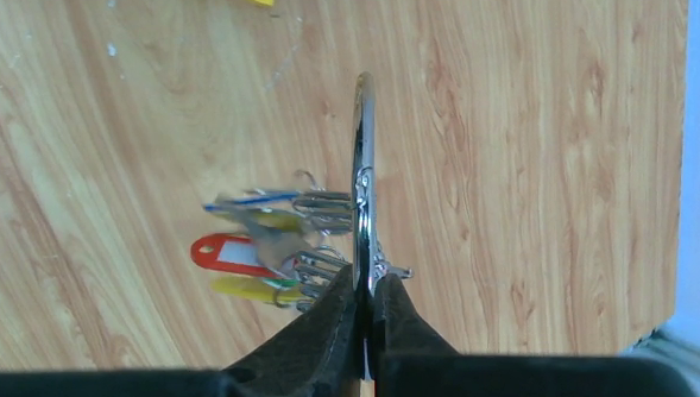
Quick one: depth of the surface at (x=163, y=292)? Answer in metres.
Estimated at 0.361m.

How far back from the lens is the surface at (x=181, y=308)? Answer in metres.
The surface at (x=181, y=308) sits about 0.369m away.

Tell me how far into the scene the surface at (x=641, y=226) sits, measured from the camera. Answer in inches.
I'd estimate 23.3in.

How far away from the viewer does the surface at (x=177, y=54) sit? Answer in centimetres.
I'd estimate 33.1cm.

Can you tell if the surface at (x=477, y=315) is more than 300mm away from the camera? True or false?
True.

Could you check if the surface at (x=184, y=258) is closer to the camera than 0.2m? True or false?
False.

